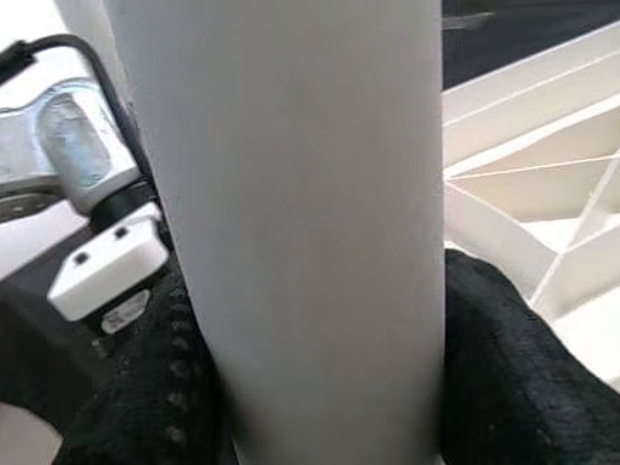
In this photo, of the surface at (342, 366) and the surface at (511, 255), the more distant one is the surface at (511, 255).
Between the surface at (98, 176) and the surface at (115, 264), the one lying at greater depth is the surface at (98, 176).
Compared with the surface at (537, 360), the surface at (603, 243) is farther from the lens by 228 millimetres.
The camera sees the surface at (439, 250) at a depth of 66 millimetres.
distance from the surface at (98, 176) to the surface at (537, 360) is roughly 239 millimetres
